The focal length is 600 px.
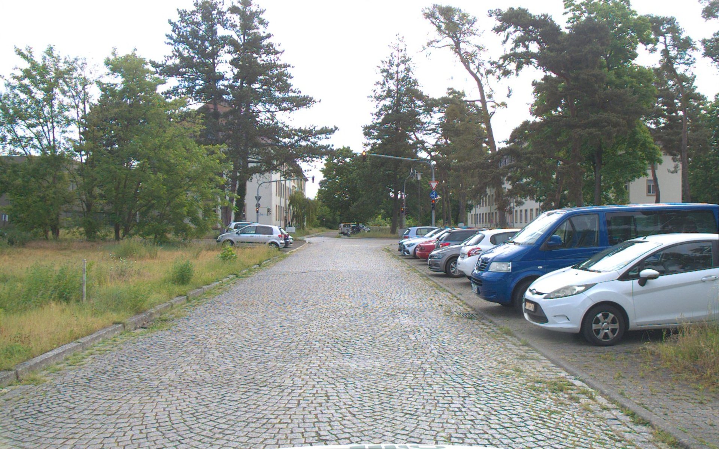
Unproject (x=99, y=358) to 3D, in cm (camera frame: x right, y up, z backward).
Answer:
(-331, -163, -752)

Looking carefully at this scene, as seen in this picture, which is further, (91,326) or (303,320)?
(303,320)

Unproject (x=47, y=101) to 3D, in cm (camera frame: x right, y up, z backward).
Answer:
(-1686, 601, -3205)

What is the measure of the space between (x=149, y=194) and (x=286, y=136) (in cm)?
2586

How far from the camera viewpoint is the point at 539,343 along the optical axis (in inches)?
333

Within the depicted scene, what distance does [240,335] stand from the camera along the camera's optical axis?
8.66 metres

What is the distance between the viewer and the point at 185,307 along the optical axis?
40.1 feet

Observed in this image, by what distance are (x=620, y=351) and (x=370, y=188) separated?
69.8m

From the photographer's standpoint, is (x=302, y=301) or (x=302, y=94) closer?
(x=302, y=301)

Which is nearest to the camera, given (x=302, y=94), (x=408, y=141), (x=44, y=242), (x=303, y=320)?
(x=303, y=320)

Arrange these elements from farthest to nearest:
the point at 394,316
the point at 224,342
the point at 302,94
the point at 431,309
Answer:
1. the point at 302,94
2. the point at 431,309
3. the point at 394,316
4. the point at 224,342

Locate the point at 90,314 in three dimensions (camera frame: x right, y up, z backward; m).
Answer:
(-4.30, -1.40, -9.46)

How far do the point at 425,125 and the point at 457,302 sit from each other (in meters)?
68.3

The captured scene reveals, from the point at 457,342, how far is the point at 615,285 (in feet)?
7.71

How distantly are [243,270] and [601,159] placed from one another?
37599 mm

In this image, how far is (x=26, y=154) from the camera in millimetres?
32243

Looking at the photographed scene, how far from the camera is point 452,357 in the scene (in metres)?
7.39

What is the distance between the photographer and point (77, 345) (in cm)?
784

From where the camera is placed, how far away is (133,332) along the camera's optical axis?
959cm

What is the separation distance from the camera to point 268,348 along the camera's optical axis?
301 inches

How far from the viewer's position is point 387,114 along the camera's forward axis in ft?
251

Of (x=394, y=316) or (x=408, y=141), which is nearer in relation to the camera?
(x=394, y=316)

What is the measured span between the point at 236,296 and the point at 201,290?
131 cm
